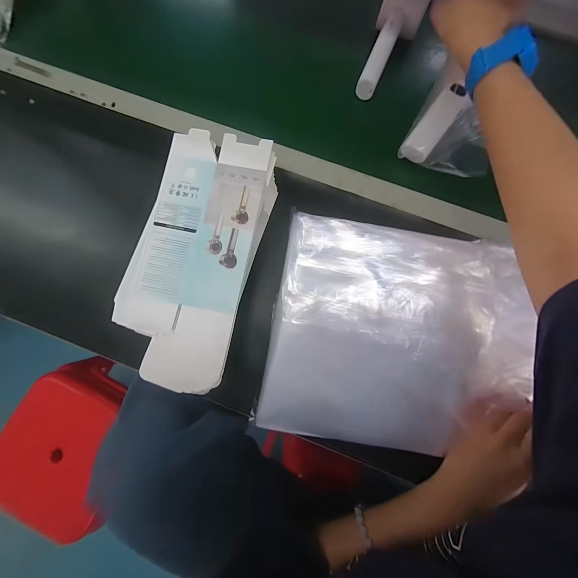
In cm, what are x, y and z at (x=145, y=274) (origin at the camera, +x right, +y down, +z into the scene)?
(-15.2, -1.5, 28.7)

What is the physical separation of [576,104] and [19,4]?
2.945ft

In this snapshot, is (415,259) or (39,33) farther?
(39,33)

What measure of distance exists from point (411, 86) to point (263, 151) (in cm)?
27.9

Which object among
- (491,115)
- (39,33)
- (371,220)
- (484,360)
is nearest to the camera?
(491,115)

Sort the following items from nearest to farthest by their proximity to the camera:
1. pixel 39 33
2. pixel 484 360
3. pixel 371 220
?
pixel 484 360
pixel 371 220
pixel 39 33

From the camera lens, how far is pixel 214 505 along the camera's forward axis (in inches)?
10.66

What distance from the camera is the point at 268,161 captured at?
0.975 feet

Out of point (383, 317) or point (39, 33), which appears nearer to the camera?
point (383, 317)

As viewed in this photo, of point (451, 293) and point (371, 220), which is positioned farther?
point (371, 220)

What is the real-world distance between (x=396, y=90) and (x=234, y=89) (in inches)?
9.88

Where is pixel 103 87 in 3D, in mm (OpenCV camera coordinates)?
(-258, -280, 374)

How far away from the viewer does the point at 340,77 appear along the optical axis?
429mm

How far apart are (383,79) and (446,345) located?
1.324 feet

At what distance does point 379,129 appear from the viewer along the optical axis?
0.442m

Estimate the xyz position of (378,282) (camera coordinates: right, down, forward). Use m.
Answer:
(0.100, -0.007, 0.302)

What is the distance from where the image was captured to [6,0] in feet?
1.200

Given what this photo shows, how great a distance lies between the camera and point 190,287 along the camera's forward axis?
0.285 m

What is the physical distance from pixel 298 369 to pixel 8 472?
2.078 ft

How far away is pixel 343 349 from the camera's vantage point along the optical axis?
30.1cm

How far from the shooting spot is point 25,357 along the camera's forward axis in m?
1.072

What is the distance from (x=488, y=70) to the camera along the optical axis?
0.234m

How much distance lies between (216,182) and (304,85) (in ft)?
0.910
